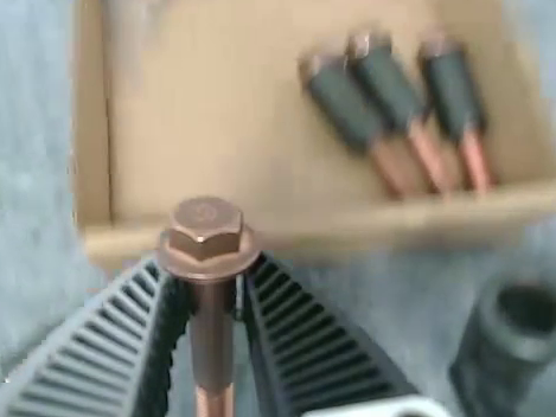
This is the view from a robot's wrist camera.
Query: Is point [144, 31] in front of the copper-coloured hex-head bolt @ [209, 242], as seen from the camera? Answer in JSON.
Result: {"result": false}
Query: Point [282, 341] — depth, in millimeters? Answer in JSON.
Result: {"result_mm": 95}
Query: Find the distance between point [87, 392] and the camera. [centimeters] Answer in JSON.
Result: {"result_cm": 8.2}
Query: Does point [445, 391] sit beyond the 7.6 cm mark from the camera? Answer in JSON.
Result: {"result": true}
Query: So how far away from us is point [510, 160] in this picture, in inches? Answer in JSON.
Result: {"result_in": 8.3}
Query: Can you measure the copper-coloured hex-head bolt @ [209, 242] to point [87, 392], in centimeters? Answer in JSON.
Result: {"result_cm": 3.8}
